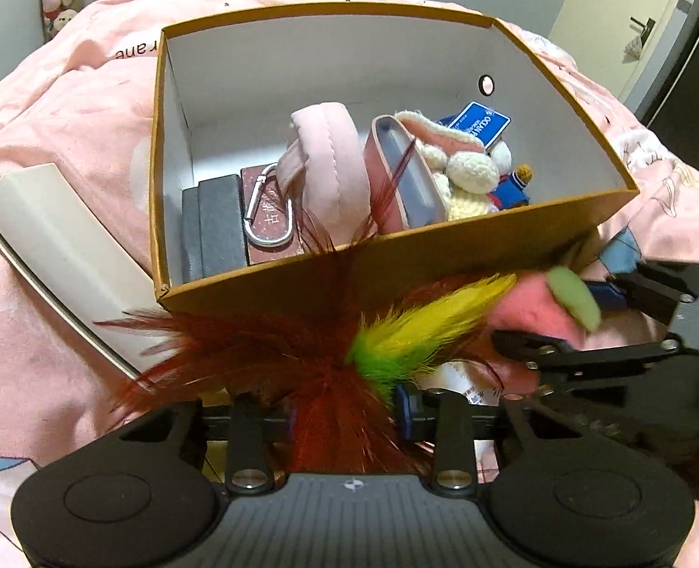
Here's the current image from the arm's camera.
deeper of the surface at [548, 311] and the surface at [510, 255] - the surface at [510, 255]
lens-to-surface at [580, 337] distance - 16 cm
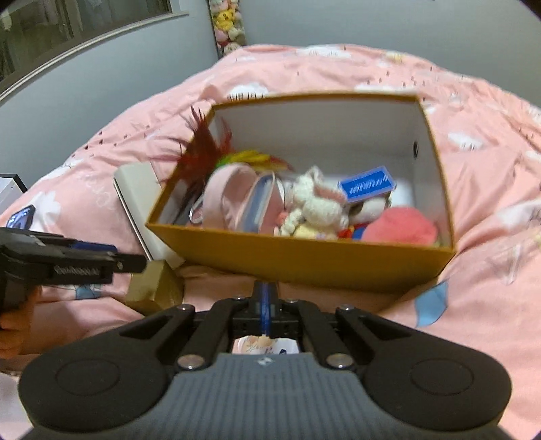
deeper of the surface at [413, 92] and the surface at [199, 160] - the surface at [413, 92]
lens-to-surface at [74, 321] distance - 19 cm
